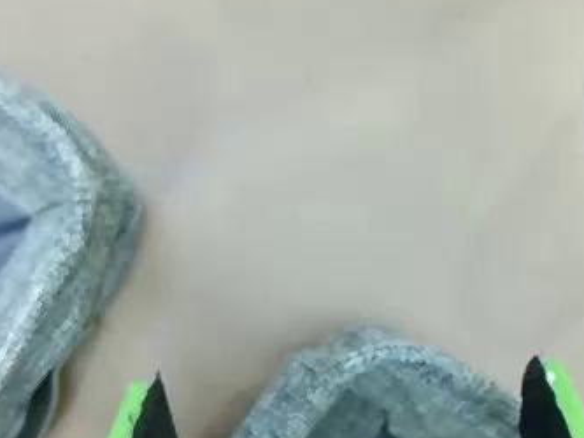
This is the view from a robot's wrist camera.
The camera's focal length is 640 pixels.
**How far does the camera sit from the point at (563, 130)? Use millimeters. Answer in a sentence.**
The distance from the camera to the point at (563, 130) is 265 millimeters.

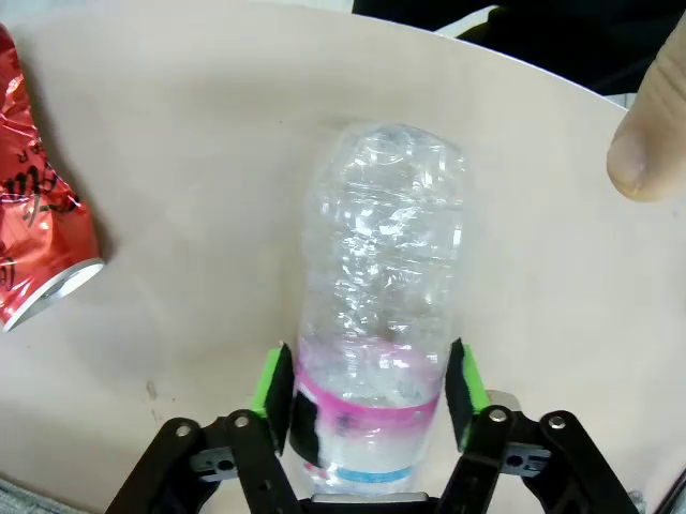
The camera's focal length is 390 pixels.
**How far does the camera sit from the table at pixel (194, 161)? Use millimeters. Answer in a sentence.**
The distance from the camera to the table at pixel (194, 161) is 137 millimeters.

